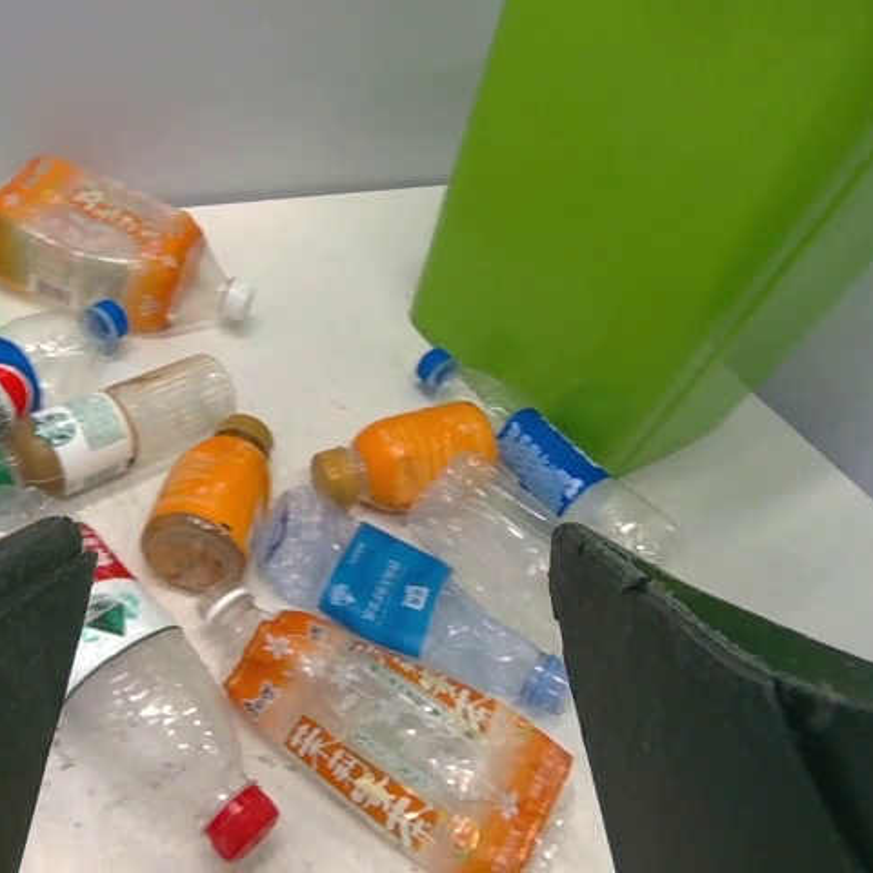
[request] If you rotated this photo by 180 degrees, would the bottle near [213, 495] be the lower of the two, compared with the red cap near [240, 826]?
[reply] Yes.
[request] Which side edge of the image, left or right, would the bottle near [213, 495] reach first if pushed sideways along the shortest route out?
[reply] Left.
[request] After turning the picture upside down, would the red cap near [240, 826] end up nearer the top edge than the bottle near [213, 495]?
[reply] Yes.
